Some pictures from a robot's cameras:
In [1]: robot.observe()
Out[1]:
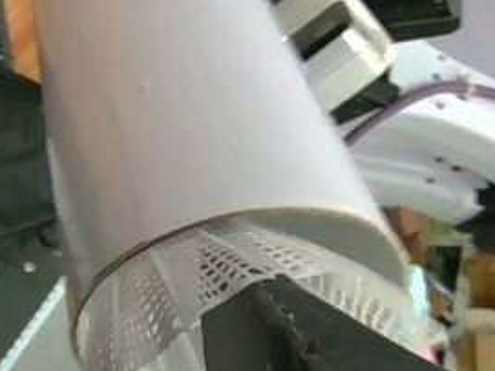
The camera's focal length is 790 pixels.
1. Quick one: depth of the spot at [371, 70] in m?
0.321 metres
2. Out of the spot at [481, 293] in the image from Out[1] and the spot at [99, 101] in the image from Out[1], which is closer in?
the spot at [99, 101] in the image from Out[1]
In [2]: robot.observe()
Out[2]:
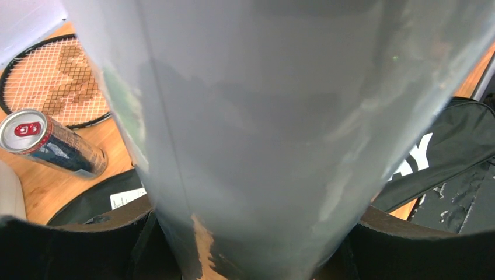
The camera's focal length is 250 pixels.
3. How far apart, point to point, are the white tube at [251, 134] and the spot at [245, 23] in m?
0.019 metres
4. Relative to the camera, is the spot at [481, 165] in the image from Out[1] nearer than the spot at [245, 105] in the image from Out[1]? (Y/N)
N
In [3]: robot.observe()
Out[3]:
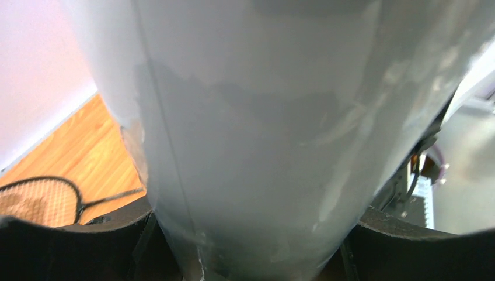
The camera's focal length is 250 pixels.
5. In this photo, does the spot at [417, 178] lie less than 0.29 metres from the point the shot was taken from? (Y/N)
N
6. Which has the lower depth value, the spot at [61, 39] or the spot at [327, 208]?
the spot at [327, 208]
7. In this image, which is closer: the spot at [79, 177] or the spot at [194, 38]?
the spot at [194, 38]
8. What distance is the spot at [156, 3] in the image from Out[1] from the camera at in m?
0.175 metres
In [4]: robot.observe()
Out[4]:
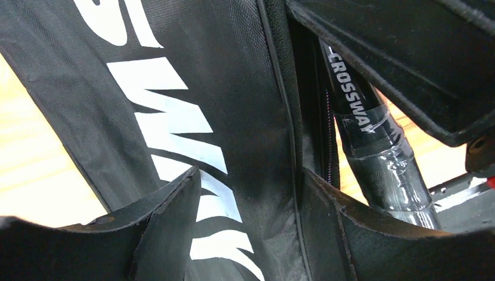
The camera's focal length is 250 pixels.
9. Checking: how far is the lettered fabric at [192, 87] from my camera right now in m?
0.119 metres
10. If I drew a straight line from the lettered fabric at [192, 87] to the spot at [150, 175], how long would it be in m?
0.066 metres
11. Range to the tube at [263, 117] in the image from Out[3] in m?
0.049 metres
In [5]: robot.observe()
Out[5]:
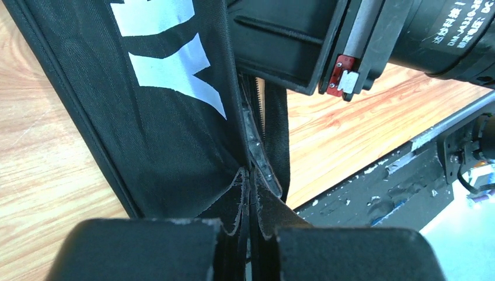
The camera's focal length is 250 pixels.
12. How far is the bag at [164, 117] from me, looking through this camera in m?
0.163 metres
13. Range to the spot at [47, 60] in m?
0.131 metres
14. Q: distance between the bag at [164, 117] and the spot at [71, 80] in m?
0.053 metres
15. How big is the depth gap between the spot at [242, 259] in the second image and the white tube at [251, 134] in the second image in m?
0.021 metres
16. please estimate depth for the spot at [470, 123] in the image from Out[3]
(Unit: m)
0.625 metres
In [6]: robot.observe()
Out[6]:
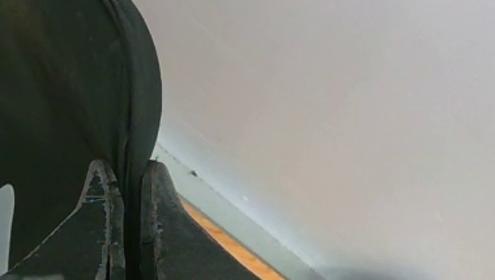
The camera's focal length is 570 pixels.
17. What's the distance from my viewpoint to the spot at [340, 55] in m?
0.306 metres
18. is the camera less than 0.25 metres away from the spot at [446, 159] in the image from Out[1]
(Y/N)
N
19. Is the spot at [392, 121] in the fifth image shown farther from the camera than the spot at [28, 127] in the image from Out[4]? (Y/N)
Y
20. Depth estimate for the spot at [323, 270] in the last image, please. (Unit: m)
0.501 metres
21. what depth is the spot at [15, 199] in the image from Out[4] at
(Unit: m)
0.152 metres
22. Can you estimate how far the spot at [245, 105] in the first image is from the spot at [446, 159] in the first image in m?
0.437 metres
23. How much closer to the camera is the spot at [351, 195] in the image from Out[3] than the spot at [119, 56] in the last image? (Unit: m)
0.082 metres
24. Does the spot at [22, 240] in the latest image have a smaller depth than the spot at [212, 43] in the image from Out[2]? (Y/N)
N
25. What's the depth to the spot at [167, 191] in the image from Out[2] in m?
0.061 metres
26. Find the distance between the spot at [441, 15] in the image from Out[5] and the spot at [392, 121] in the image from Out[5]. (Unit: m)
0.195 metres
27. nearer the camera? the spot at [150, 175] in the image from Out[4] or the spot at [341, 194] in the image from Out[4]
the spot at [341, 194] in the image from Out[4]
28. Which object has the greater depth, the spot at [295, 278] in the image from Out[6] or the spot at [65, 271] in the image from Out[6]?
the spot at [295, 278] in the image from Out[6]
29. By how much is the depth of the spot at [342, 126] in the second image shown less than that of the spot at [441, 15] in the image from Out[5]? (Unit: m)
0.056 metres
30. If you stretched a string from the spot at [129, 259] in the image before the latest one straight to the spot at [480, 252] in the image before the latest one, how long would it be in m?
0.578 metres
